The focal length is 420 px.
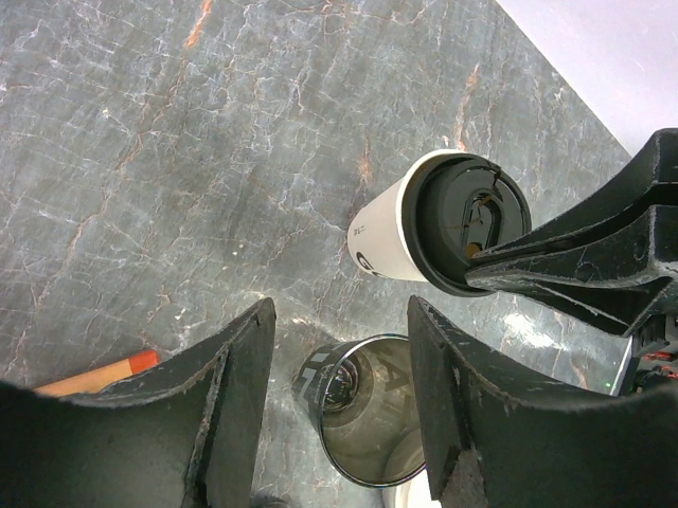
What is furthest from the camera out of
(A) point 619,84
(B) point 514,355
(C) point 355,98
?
(A) point 619,84

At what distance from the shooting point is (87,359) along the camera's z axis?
0.268 m

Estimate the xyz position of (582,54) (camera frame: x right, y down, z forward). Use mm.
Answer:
(278, -236, 483)

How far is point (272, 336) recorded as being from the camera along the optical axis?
0.143m

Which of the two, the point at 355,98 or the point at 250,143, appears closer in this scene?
the point at 250,143

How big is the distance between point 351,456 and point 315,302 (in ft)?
0.385

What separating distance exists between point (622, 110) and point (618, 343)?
28.4cm

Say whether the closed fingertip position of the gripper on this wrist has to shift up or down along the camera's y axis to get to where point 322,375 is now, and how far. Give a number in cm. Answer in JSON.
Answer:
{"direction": "down", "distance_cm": 5.3}

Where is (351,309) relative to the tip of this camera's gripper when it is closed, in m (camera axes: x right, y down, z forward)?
(0.006, 0.026, 0.196)

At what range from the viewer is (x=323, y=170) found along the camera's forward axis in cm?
35.0

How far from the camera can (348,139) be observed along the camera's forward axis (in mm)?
362

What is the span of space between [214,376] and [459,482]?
5.3cm

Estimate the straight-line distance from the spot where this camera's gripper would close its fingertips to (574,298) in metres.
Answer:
0.116

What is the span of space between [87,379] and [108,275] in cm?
6.7

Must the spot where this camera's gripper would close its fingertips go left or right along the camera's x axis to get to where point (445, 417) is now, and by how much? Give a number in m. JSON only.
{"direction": "right", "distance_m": 0.024}

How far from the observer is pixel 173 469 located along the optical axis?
6.5 cm

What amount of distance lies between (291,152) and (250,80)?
66 millimetres

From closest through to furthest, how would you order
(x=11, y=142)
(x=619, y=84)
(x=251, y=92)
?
(x=11, y=142), (x=251, y=92), (x=619, y=84)

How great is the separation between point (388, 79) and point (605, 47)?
0.277 m

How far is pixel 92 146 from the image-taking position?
0.284m

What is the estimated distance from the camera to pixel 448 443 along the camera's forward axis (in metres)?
0.088

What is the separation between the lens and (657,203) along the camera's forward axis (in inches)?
5.39

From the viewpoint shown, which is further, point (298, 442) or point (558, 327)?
point (558, 327)

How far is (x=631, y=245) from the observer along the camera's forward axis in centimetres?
13.8

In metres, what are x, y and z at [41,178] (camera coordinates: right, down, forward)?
(-0.199, -0.051, 0.270)

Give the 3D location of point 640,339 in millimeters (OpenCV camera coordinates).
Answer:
(128, 36, 178)

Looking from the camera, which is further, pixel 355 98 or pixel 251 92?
pixel 355 98
